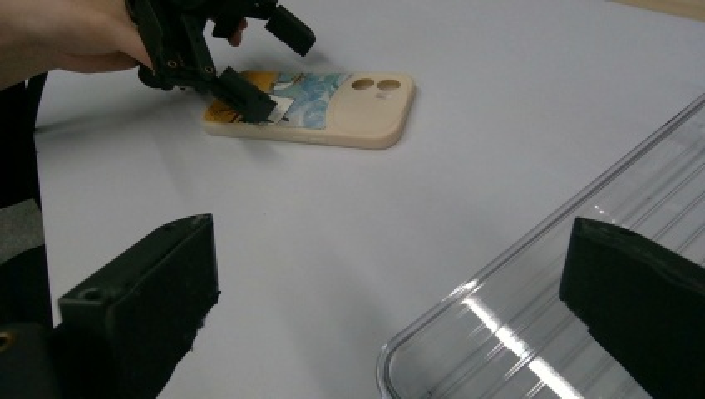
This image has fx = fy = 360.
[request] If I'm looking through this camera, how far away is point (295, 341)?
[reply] ~181 mm
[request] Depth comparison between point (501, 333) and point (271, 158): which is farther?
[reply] point (271, 158)
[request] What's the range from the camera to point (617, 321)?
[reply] ~71 mm
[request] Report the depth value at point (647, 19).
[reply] ~302 mm
